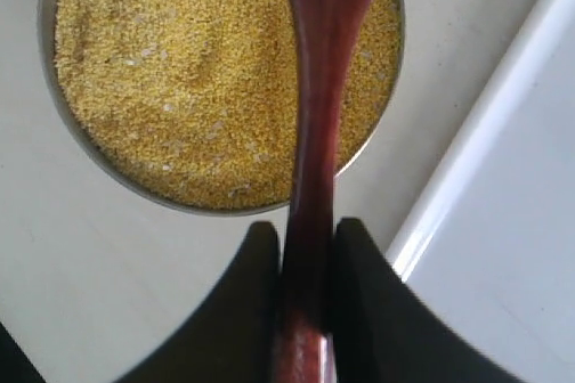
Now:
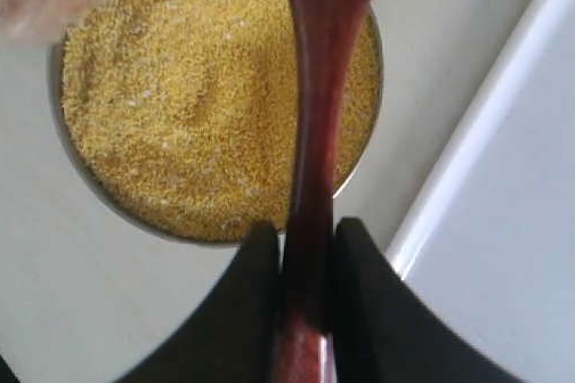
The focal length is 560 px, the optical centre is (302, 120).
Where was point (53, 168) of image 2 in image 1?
[52, 134]
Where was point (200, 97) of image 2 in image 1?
[204, 57]
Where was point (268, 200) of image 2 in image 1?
[278, 166]
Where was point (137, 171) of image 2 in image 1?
[137, 135]
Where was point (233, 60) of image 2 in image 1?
[239, 17]
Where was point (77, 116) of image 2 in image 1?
[71, 77]
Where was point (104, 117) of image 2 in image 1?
[101, 78]
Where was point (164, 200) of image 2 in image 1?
[166, 165]
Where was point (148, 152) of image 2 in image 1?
[149, 115]
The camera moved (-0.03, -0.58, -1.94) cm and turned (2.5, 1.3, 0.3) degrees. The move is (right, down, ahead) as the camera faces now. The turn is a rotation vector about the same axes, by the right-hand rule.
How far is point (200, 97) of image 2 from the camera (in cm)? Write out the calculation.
Same point in image 1: (204, 57)
Lens distortion: small
Corrected for the turn = (204, 57) rotated by (-2.5, -1.3, -0.3) degrees = (191, 82)
Disparity in y = 82 - 97 = -15 px
Pixels from centre = 82 - 120 = -38 px
Depth = (focal length × move down - pixels from centre × move ahead) / disparity = (560 × (-0.58) - (-38) × (-1.94)) / (-15) = (-324.8 - 73.72) / (-15) = -398.52 / (-15) = 26.6 cm
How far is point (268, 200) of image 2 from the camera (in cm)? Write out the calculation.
Same point in image 1: (278, 166)
Lens distortion: small
Corrected for the turn = (278, 166) rotated by (-2.5, -1.3, -0.3) degrees = (265, 191)
Disparity in y = 191 - 200 = -9 px, too small to triangulate
Depth ≈ 25.9 cm
